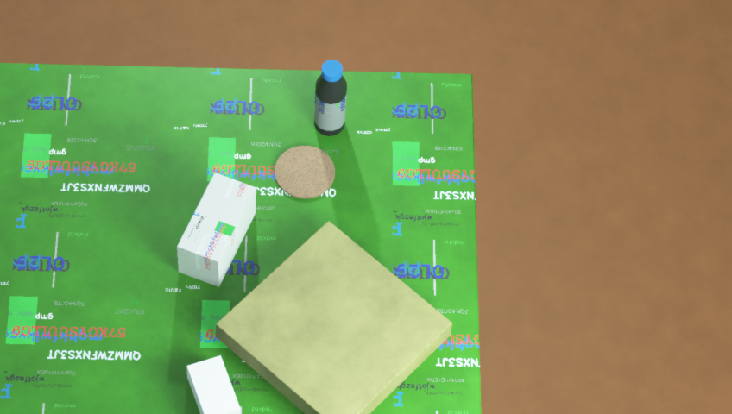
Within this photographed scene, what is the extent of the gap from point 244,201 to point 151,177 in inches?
7.07

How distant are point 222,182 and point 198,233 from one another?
3.54 inches

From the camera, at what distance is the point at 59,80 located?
11.312 feet

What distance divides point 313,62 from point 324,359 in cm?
139.9

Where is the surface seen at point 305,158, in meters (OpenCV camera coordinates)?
(-0.090, -0.072, 3.392)

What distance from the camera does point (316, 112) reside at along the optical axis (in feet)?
11.10

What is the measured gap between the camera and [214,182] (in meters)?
3.28

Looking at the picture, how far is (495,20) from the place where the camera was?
4561 mm

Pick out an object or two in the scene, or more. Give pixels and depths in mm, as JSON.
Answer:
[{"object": "coaster", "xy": [305, 172], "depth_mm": 3380}]

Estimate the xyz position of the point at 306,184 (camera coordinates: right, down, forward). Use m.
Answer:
(-0.088, -0.034, 3.370)

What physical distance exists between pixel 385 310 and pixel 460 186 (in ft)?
0.85

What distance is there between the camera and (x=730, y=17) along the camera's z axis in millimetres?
4587

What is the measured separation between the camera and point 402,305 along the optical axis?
323.3cm

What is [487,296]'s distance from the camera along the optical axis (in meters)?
4.25

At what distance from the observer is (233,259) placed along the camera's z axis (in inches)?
130.18

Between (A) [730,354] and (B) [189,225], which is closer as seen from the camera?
(B) [189,225]

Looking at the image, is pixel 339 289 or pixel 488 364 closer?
pixel 339 289

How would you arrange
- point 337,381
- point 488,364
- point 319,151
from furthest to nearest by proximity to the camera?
point 488,364 > point 319,151 > point 337,381
